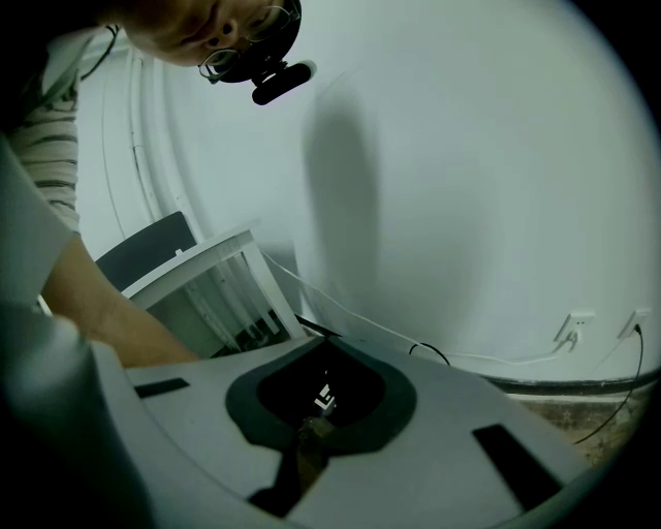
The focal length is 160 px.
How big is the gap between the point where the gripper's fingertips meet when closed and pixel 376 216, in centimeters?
32.3

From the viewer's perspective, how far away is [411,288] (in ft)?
1.306

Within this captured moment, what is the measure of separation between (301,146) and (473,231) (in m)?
0.460

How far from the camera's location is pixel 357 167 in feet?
1.048

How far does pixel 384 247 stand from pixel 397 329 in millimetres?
322

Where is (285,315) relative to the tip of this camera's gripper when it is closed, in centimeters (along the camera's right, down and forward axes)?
(-15.2, 14.4, 44.7)

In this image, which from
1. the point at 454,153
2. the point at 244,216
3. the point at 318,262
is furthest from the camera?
the point at 244,216

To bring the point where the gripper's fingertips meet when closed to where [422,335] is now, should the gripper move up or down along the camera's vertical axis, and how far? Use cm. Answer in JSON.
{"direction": "down", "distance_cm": 19.0}

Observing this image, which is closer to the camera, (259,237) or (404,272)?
(404,272)

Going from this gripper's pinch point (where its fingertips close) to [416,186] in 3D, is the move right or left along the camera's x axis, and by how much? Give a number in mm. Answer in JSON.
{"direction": "right", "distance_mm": 182}

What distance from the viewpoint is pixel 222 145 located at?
58.4 centimetres

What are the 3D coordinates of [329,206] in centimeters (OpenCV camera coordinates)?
(0.4, -15.8, 42.3)

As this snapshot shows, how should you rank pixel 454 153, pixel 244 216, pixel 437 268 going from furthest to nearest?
1. pixel 244 216
2. pixel 437 268
3. pixel 454 153

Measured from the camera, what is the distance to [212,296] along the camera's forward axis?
0.835m

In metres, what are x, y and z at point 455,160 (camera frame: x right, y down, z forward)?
(0.223, -0.179, 0.200)

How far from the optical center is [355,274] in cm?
50.1

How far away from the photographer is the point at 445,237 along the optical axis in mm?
281

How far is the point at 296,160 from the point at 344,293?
1.580ft

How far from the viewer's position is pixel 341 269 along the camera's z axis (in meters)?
0.531

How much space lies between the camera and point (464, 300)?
311mm

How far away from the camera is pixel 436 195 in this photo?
254 mm

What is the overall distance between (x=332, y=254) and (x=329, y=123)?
374mm

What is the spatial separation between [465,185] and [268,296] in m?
0.592

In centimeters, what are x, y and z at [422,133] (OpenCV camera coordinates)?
(16.9, -23.1, 20.8)

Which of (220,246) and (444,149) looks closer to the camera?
(444,149)

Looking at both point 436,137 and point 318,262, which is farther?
point 318,262

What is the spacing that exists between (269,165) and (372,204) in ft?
1.286
